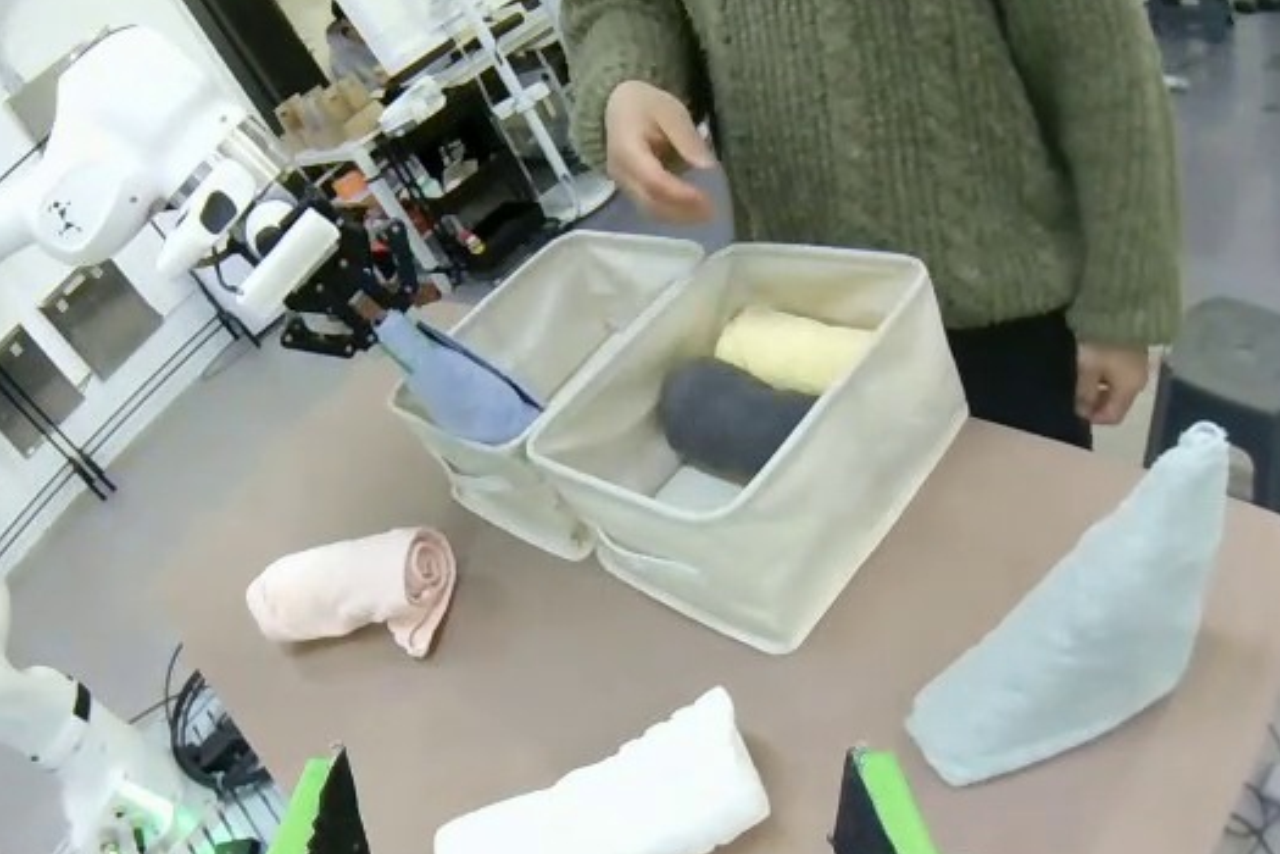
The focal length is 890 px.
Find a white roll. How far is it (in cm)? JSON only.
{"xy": [603, 811], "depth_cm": 51.2}
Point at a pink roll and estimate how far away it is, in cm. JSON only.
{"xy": [359, 589], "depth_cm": 78.3}
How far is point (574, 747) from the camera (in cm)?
64.4
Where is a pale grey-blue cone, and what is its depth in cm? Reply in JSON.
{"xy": [1078, 623], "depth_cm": 40.4}
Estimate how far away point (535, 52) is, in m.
3.193
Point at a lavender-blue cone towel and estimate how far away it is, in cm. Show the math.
Pixel: (457, 386)
Endpoints: (425, 412), (469, 350)
Size in pixels = √((469 − 425)² + (412 − 350)²) = 76 px
Real size ≈ 6.2 cm
Depth = focal length × real size ÷ size in pixels = 890 × 6.2 ÷ 76 = 72.6 cm
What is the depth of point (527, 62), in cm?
319.6
